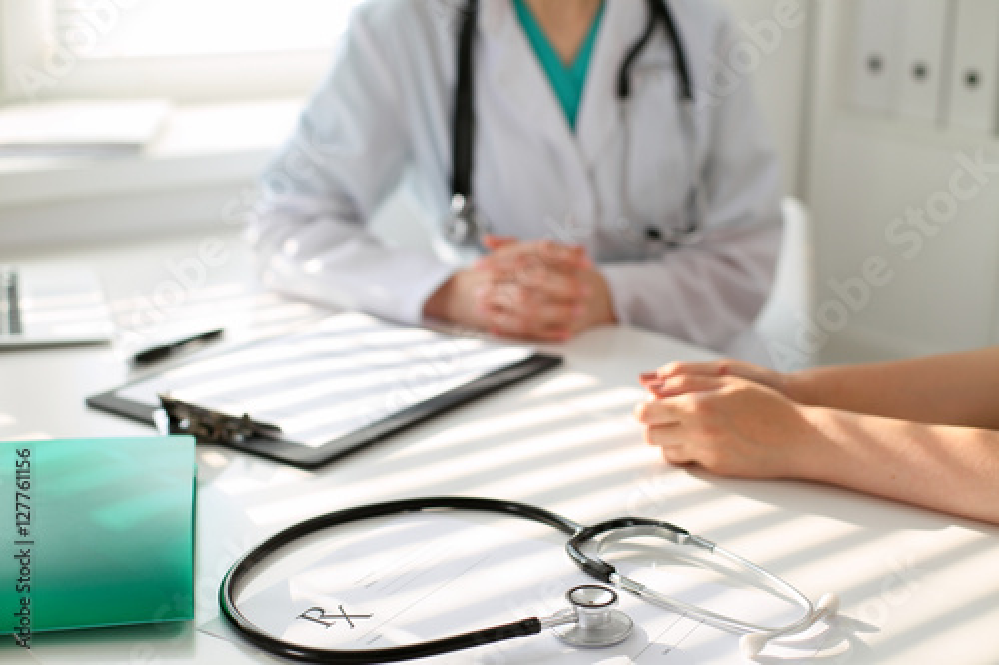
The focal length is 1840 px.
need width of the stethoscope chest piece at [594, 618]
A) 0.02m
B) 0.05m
B
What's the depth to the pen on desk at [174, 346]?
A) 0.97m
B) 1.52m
B
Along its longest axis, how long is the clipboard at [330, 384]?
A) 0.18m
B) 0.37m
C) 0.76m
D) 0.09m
B
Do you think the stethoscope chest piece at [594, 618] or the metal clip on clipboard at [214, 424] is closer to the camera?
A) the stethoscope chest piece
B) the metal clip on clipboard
A
